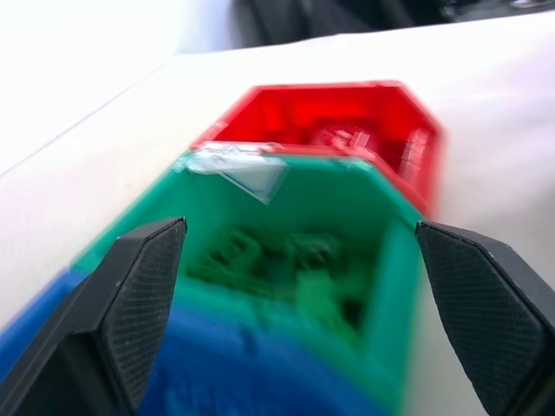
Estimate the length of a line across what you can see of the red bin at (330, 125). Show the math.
True span ≈ 18.1 cm
Opposite edges: (240, 100), (439, 156)
Apparent span = sqrt((439 - 240)^2 + (156 - 100)^2) = 207 px
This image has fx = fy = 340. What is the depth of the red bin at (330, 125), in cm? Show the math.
Depth = focal length * true span / apparent span = 340 * 18.1 / 207 = 29.7 cm
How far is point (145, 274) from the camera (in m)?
0.073
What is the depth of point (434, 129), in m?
0.284
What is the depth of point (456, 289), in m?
0.082
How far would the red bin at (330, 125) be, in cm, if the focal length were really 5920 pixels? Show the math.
Depth = focal length * true span / apparent span = 5920 * 18.1 / 207 = 517.6 cm
